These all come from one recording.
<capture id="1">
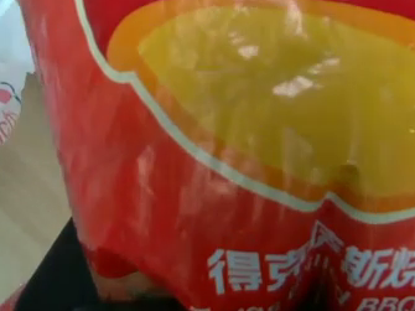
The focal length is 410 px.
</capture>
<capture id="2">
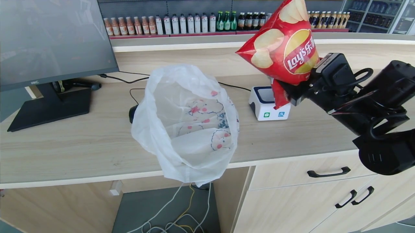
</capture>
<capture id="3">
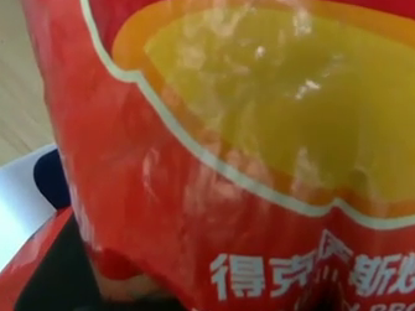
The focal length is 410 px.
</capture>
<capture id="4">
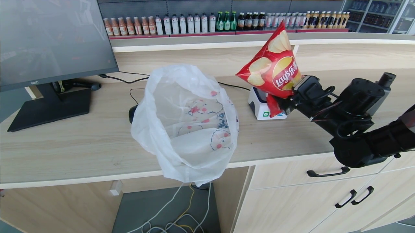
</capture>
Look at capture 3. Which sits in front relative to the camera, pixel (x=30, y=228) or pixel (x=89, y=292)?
pixel (x=89, y=292)
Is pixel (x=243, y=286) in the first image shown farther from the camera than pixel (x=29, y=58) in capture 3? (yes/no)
no
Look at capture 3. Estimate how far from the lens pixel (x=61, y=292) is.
0.074 meters
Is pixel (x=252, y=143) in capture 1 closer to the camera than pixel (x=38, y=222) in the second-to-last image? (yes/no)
yes
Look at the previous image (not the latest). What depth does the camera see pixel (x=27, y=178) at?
0.127 meters
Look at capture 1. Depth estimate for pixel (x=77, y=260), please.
0.079 meters
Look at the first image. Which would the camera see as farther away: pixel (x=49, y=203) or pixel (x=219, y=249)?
pixel (x=49, y=203)
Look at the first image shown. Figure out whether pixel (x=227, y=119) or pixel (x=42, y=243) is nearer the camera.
pixel (x=227, y=119)
